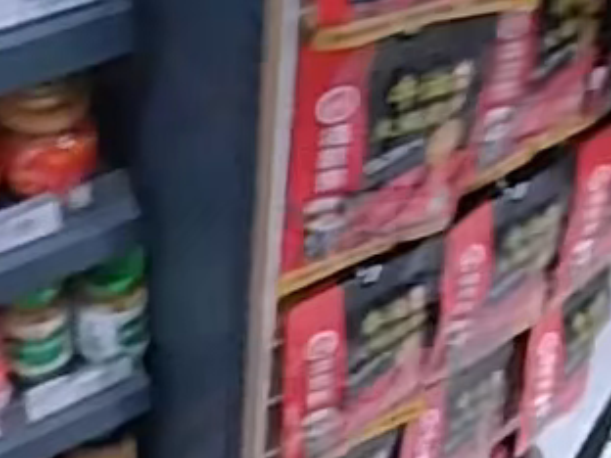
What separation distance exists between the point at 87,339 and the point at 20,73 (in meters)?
0.298

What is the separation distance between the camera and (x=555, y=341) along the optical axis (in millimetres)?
1264

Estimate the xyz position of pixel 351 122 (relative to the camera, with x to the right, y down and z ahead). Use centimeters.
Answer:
(3.0, -6.9, 81.7)

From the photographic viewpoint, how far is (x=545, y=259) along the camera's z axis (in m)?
1.130

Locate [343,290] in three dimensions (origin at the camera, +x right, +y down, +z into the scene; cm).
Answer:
(2.9, 4.7, 94.4)

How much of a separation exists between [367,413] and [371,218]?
0.796 feet

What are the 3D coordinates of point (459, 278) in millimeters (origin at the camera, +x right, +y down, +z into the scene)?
(129, 42, 1040)

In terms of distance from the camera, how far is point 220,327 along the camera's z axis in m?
1.026

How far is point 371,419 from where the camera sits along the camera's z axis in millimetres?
1082

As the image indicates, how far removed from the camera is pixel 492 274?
1.074 m

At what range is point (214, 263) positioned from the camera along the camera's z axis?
3.301 ft

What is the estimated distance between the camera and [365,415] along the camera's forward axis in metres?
1.066

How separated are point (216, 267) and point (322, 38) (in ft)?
1.037

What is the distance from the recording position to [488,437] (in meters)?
1.324

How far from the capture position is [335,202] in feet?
2.834

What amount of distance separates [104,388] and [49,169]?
0.258 m
